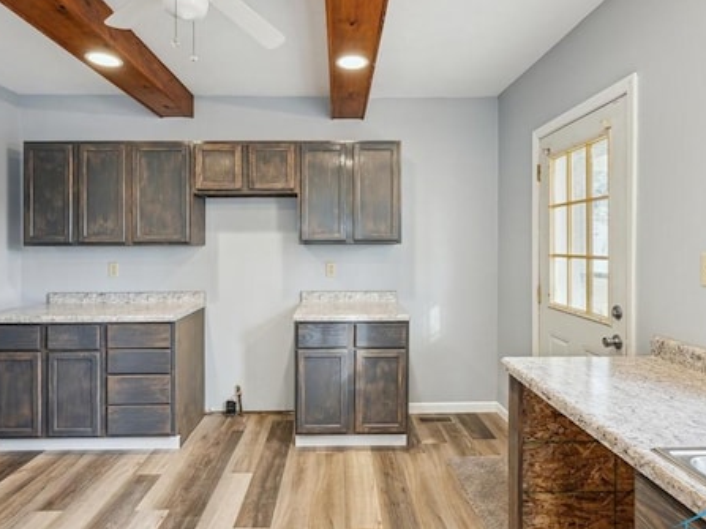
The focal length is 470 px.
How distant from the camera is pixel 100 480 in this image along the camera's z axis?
2787mm

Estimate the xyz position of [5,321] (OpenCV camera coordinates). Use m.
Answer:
(-2.28, 0.37, 3.03)

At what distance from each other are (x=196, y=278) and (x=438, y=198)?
2.10 meters

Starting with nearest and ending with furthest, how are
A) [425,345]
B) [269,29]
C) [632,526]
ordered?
[632,526] < [269,29] < [425,345]

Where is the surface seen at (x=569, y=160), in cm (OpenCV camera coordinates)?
(128, -62, 275)

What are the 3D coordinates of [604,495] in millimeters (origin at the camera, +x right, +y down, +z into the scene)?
(892, 815, 1704)

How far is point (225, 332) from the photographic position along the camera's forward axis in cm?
384

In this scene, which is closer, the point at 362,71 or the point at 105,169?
the point at 362,71

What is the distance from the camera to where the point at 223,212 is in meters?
3.78

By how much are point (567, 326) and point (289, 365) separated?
214 cm

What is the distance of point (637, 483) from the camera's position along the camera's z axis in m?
1.11

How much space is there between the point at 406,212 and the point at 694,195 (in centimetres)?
223

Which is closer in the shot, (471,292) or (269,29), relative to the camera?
(269,29)

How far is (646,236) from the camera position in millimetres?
2071

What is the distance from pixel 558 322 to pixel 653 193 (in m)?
1.10

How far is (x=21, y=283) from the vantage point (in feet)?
12.2

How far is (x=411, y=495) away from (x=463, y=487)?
31 cm

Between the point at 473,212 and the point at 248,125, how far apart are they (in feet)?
6.53

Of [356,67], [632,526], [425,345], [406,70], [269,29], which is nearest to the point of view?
[632,526]

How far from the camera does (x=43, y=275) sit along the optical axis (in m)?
3.73

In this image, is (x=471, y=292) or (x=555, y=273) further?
(x=471, y=292)

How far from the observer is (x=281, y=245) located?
382 cm

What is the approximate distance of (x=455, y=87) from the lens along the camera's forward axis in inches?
141
